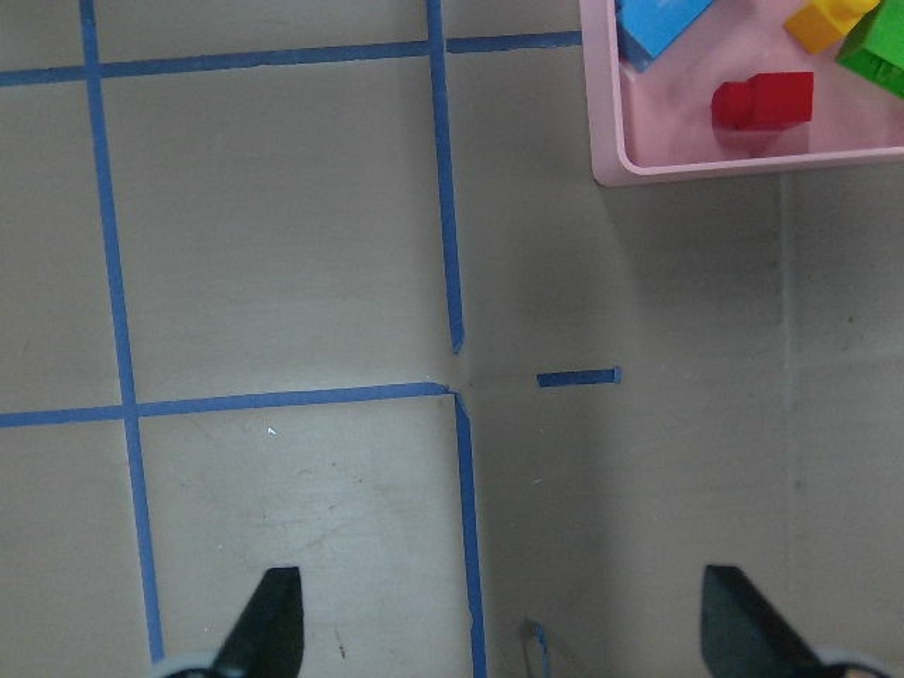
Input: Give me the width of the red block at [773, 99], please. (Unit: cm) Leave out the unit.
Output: 3.6
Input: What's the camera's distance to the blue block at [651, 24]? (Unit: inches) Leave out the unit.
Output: 16.9
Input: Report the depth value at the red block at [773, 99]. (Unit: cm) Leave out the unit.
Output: 44.2
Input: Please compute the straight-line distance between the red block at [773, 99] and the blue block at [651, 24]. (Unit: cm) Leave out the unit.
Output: 9.7
